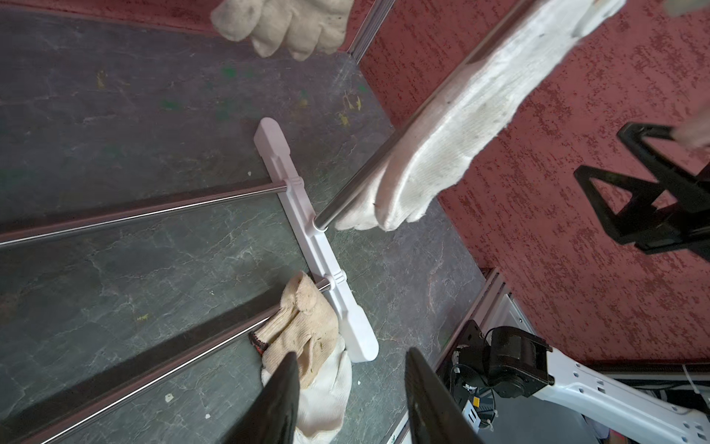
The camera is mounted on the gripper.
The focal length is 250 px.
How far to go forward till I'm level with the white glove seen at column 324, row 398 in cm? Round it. 13 cm.
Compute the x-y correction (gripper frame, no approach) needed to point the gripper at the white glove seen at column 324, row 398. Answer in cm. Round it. Left 4 cm, down 26 cm.
